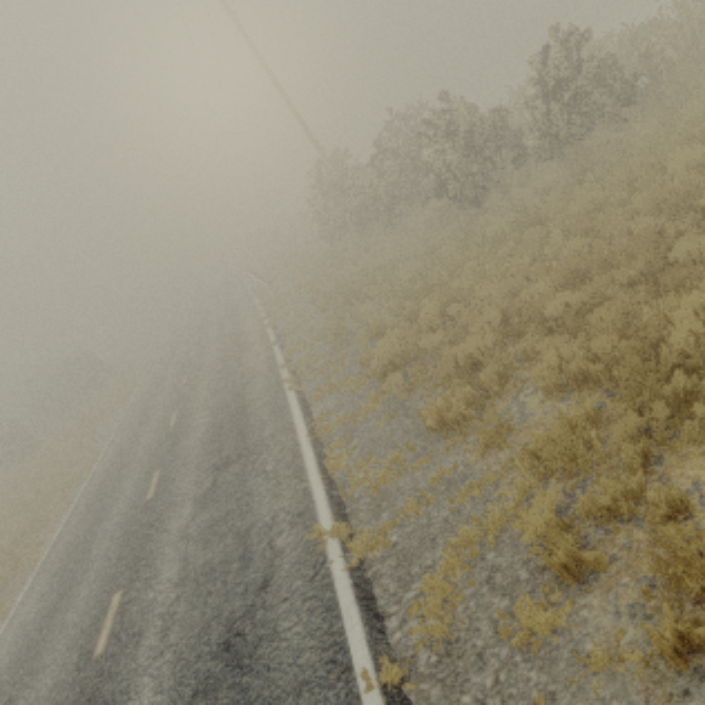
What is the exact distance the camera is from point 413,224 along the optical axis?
24.5 metres

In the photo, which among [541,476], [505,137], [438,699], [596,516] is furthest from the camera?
[505,137]

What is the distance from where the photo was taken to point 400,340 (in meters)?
13.8

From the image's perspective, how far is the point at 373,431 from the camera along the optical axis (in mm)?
11128

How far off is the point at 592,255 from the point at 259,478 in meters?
6.46

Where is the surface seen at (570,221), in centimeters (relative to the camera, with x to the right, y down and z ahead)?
(410, -241, 1321)

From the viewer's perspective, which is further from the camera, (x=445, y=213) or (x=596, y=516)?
(x=445, y=213)

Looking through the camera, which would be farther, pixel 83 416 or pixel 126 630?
pixel 83 416

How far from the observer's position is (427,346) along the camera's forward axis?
462 inches

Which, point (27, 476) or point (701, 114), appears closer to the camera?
point (701, 114)

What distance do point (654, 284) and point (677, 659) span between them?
636 cm

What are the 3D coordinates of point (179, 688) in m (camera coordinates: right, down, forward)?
(-1.80, 3.58, 7.60)

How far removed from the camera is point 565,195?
50.1 ft

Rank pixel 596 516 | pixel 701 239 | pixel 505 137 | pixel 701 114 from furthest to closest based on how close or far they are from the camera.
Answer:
pixel 505 137 > pixel 701 114 > pixel 701 239 > pixel 596 516

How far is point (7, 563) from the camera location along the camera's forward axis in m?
20.1

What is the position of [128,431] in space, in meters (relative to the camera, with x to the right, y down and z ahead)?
(-7.55, 2.91, 26.42)

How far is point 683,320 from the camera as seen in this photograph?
6.74 metres

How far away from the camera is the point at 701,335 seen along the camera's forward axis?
6673mm

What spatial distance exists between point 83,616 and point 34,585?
519 centimetres

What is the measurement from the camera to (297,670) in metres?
6.48

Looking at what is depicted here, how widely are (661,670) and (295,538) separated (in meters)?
5.73
